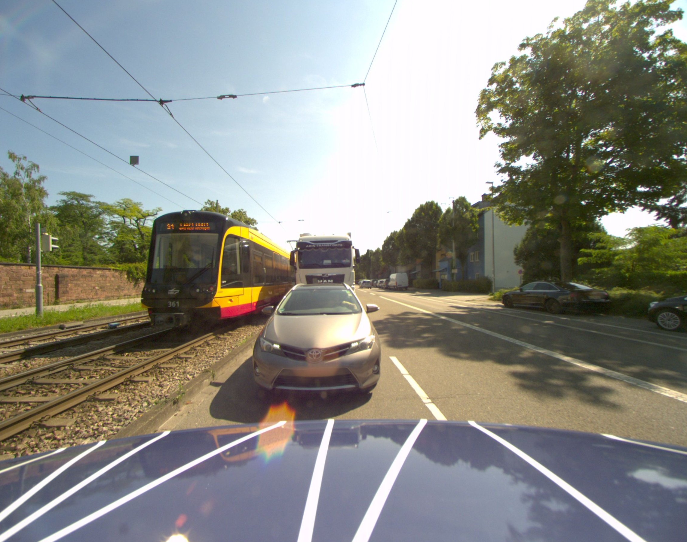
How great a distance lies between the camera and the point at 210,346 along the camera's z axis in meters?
6.87

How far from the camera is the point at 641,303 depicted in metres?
11.6

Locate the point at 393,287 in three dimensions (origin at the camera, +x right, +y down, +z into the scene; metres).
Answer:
(7.92, 2.81, 44.80)

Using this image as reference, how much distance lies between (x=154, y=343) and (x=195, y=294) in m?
1.33

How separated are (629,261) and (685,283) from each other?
2.56m

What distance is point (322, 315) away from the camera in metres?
5.32

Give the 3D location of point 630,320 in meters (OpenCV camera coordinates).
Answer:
(11.17, 1.96, 11.14)

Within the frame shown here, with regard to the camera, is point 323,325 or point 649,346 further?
point 649,346

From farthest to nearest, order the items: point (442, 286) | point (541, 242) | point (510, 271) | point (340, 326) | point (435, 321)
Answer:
point (442, 286)
point (510, 271)
point (541, 242)
point (435, 321)
point (340, 326)

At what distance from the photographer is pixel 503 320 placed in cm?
1074

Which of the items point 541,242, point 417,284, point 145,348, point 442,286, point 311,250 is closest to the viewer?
point 145,348

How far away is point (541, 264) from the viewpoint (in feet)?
70.6

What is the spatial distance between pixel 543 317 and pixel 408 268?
47.7 meters

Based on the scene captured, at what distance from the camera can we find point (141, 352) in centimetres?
629

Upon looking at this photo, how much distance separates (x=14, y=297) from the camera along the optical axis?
38.5 ft

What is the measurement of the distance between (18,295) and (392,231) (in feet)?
197

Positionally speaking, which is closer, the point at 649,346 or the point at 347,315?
the point at 347,315

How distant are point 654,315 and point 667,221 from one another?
24.7m

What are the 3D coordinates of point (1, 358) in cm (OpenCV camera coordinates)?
(-771, 197, 572)

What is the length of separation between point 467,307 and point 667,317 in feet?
26.9

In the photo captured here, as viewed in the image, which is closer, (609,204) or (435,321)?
(435,321)

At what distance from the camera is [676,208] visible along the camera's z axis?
25.6 m

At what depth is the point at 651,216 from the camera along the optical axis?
25279mm
